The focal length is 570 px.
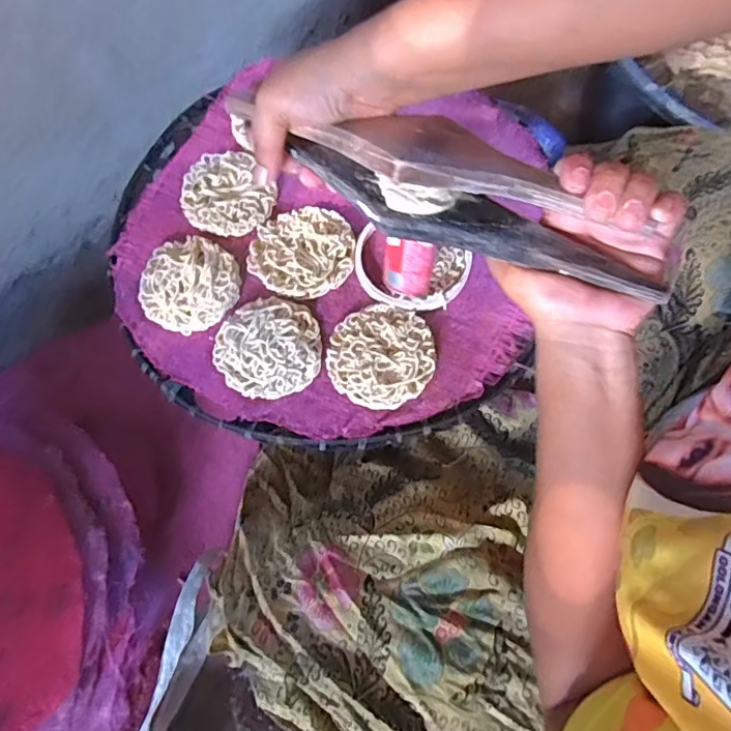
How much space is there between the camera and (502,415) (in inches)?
17.52

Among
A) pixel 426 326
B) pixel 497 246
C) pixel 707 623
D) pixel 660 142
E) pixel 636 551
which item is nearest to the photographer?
pixel 707 623

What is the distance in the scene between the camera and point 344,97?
0.337 m

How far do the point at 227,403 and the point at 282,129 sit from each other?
18.5 cm

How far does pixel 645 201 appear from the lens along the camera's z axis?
0.301 m

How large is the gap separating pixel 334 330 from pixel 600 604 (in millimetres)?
240

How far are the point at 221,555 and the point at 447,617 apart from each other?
0.799ft

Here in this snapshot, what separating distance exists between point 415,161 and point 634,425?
0.191 meters

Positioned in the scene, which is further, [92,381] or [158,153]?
[92,381]

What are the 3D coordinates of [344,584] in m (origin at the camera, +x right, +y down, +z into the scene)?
(-0.014, 0.140, 0.369)

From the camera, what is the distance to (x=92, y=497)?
54.1 cm

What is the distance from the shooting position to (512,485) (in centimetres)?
41.2

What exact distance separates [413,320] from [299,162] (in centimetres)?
13.5

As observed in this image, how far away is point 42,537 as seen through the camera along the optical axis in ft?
1.684

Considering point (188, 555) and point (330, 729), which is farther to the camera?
point (188, 555)

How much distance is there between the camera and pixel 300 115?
0.341m

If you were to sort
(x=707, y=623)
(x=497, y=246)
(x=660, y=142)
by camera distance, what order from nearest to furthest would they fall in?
(x=707, y=623) < (x=497, y=246) < (x=660, y=142)

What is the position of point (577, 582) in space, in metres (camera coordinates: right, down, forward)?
(0.114, 0.117, 0.311)

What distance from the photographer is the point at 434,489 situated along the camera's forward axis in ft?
1.320

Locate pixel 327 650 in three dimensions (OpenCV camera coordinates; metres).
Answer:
(-0.023, 0.176, 0.354)

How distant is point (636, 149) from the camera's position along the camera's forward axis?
0.544 m

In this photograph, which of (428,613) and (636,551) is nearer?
(636,551)

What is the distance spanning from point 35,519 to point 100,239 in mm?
320
